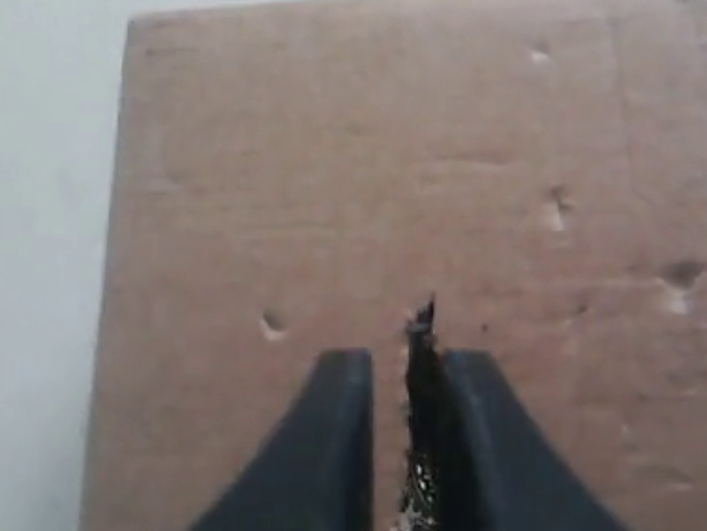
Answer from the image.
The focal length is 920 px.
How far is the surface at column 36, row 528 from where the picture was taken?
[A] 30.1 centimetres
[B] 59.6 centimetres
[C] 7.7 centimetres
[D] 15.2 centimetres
[A] 30.1 centimetres
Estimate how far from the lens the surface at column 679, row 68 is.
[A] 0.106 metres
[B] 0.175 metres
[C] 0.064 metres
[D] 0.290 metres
[B] 0.175 metres
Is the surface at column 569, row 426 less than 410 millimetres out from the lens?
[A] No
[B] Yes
[B] Yes
